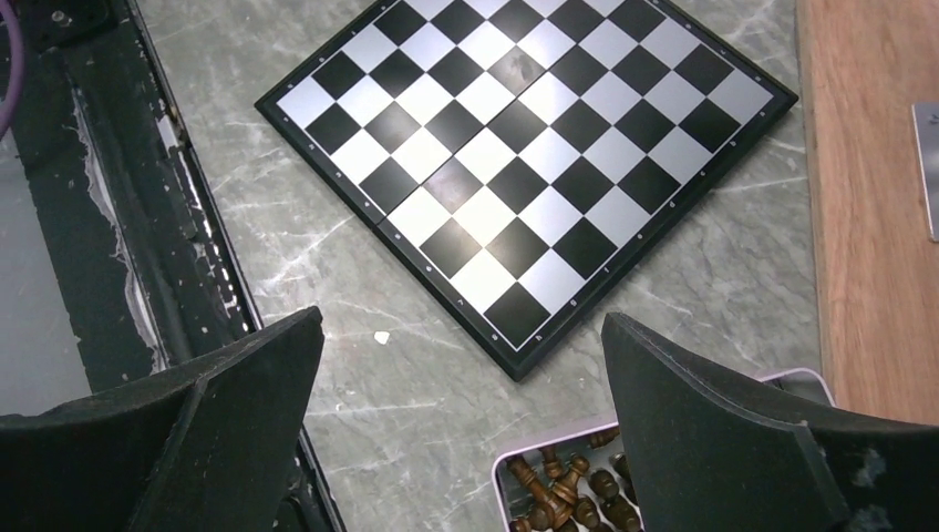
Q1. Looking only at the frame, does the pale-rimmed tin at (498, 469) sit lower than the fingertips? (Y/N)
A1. Y.

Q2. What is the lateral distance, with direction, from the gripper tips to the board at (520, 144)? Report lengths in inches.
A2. right 1.4

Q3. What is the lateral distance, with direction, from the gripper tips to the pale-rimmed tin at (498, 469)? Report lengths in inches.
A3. right 0.7

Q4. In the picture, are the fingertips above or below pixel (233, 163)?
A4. Below.

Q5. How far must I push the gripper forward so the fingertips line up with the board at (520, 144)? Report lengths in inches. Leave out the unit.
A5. 7.9

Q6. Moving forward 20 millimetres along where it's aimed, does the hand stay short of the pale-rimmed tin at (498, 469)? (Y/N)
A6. N.

